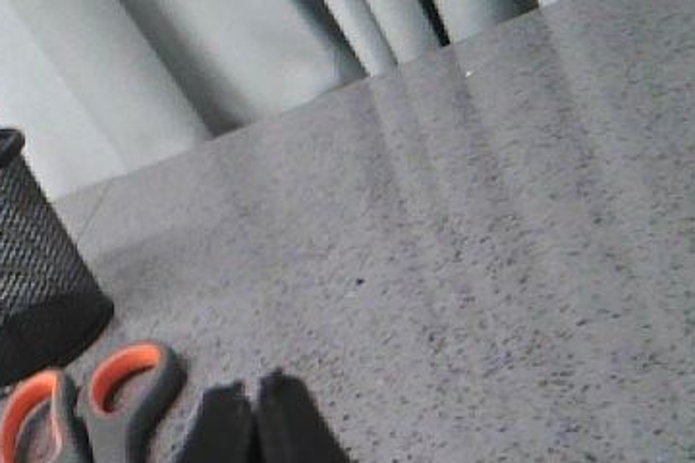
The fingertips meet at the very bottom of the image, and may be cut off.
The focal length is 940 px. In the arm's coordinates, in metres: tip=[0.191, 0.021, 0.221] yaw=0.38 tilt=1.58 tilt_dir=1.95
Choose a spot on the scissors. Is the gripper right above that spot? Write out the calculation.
Scissors: pixel (76, 435)
Going straight down, the gripper lands: below the picture
Error right in the picture ≈ -0.117 m
Error up in the picture ≈ 0.197 m
Picture right, in the arm's axes = (cos(yaw), sin(yaw)) = (cos(0.38), sin(0.38)) = (0.929, 0.371)
Picture up, in the arm's axes = (-sin(yaw), cos(yaw)) = (-0.371, 0.929)
Move = error right × picture right + error up × picture up = -0.117 × (0.929, 0.371) + 0.197 × (-0.371, 0.929) = (-0.182, 0.140) m
Target = tip + move = (0.191, 0.021) + (-0.182, 0.140) = (0.009, 0.161) m
Length of the move = √((-0.182)² + 0.140²) = 0.230 m
Lined up (within 0.02 m)? 0.230 ≥ 0.02, so no
